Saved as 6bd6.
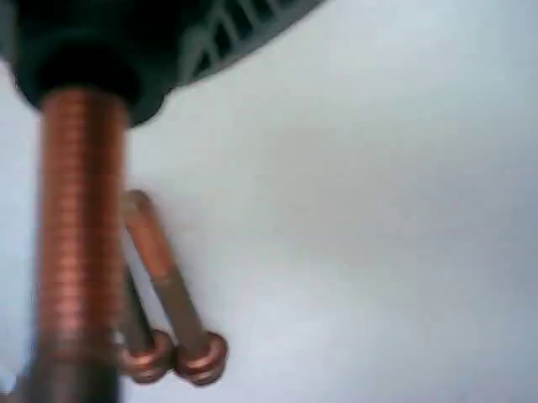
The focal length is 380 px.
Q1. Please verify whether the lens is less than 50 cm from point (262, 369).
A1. yep

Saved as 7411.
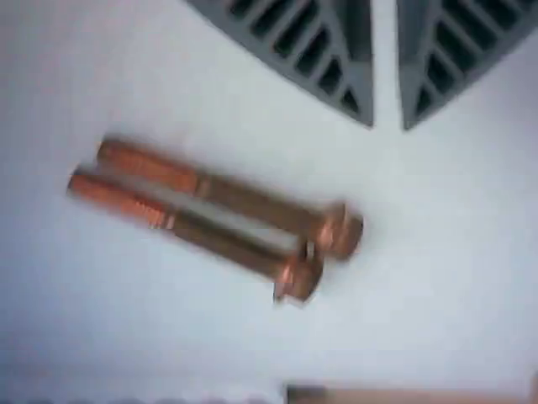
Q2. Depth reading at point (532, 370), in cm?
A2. 17.8 cm

